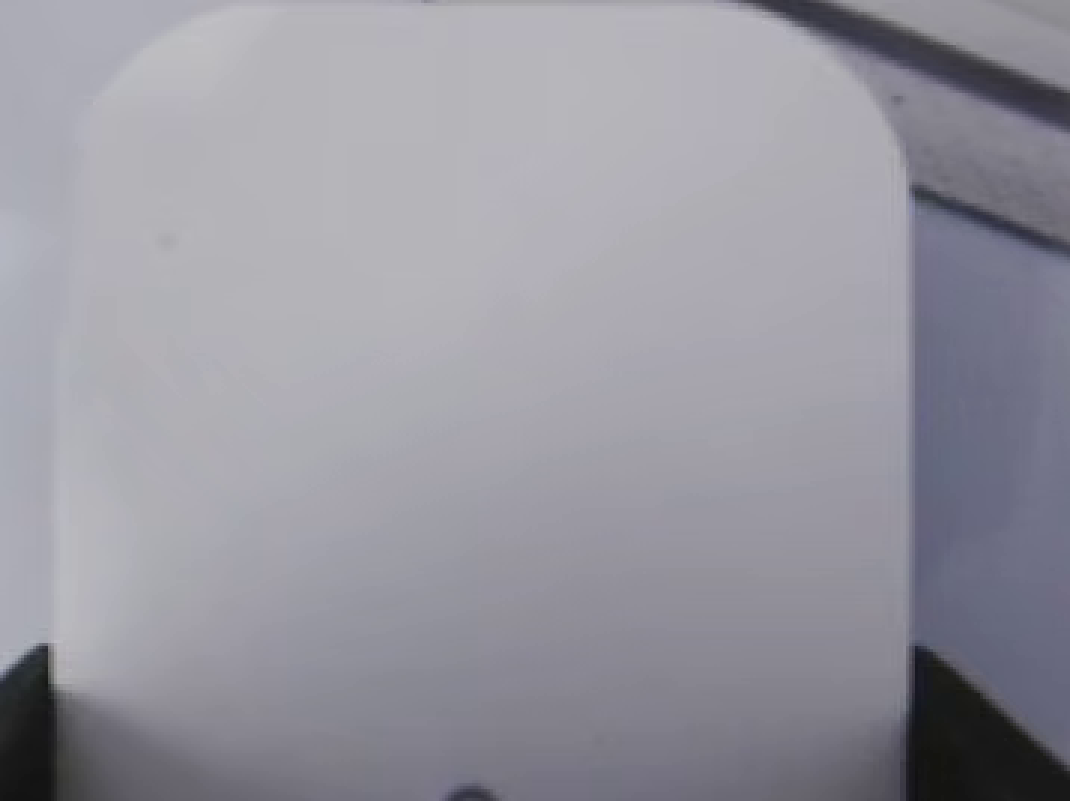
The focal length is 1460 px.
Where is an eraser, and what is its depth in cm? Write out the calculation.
Location: (488, 569)
Edge pixels: (59, 594), (907, 608)
Span in pixels = sqrt((907 - 59)^2 + (608 - 594)^2) = 848 px
Real span: about 5.9 cm
Distance from the camera = focal length * real span / span in pixels = 1460 * 5.9 / 848 = 10.2 cm
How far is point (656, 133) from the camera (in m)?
0.103
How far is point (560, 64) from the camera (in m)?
0.103
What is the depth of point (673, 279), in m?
0.103
